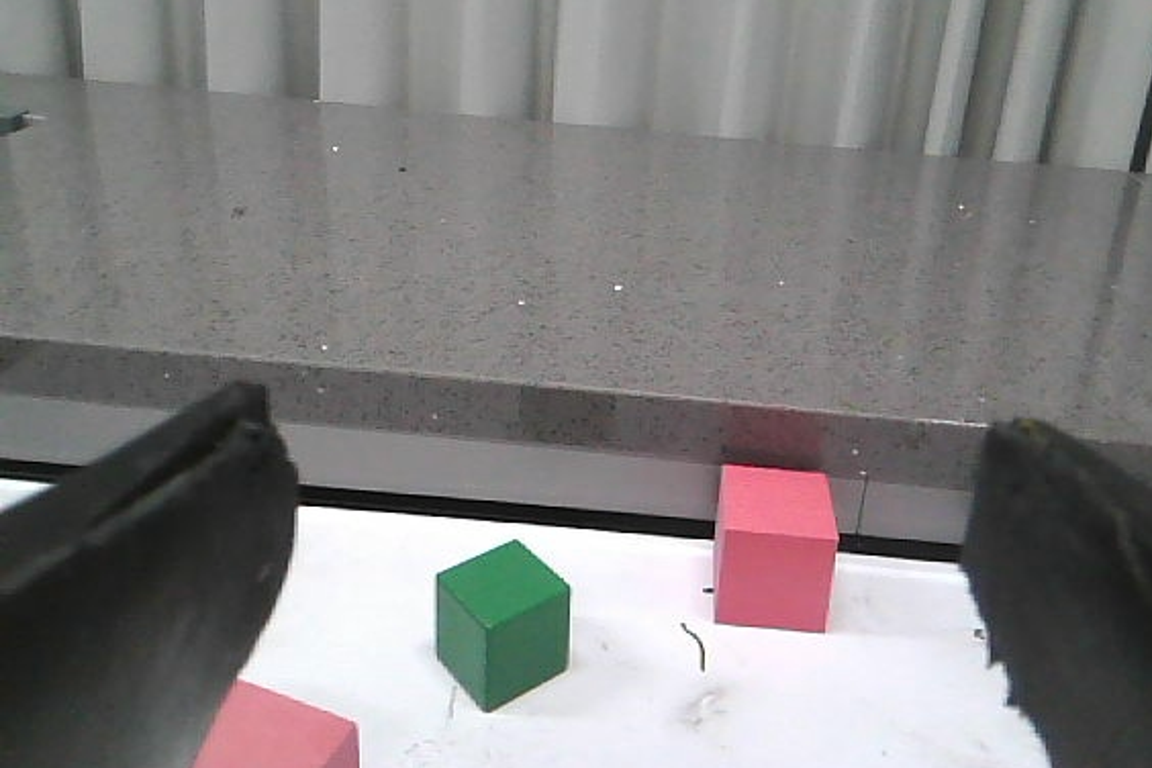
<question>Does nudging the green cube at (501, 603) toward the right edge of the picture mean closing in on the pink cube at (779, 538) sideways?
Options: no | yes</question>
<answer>yes</answer>
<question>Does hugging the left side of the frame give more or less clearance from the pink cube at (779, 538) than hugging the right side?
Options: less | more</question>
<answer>more</answer>
